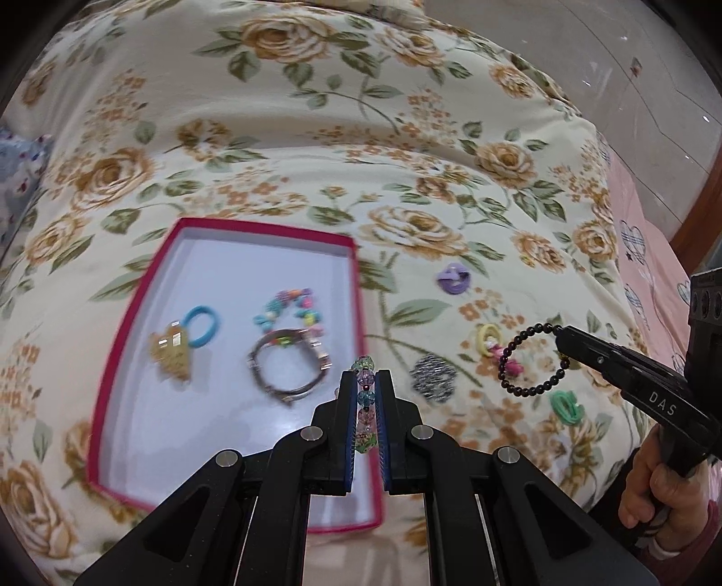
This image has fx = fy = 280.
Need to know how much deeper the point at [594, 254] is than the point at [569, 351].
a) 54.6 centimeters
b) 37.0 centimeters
b
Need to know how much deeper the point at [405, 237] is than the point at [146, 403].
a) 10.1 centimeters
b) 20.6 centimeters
b
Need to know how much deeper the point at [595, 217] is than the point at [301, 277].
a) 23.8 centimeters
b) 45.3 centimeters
a
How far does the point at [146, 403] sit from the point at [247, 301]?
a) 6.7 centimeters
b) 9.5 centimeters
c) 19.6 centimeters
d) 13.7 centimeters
d
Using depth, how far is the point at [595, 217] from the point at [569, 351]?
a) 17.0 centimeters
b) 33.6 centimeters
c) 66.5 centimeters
c
